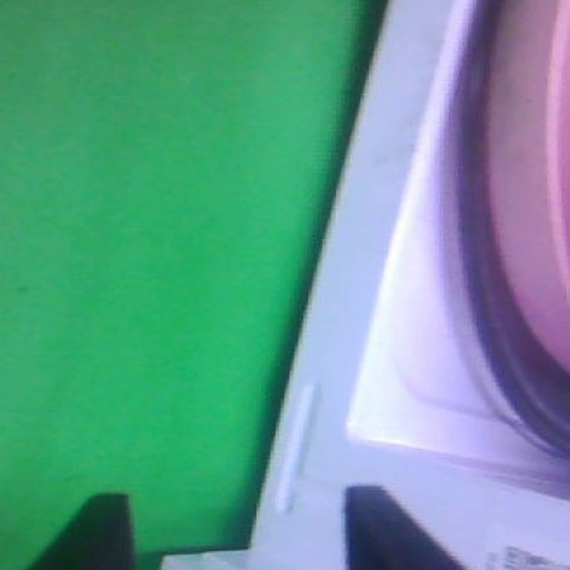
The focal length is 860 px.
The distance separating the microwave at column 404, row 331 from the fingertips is 16.2 cm.
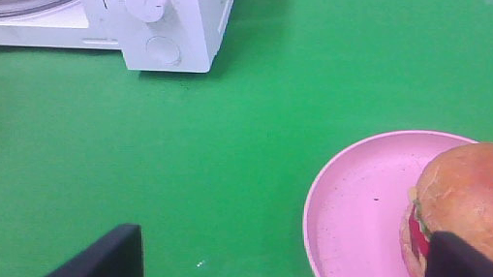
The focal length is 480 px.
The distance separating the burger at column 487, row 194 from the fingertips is 22.0 cm.
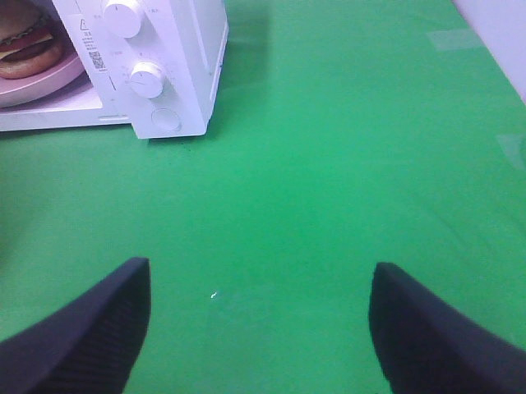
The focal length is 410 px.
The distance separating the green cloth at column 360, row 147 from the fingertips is 41.3 cm.
